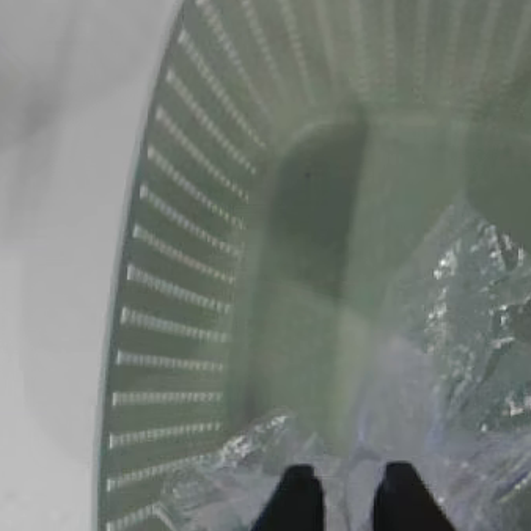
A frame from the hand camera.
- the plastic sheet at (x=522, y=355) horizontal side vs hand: Right
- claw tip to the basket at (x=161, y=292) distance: 5.2 inches
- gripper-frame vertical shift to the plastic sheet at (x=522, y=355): 2.0 inches down
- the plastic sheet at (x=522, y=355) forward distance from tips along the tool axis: 5.7 inches
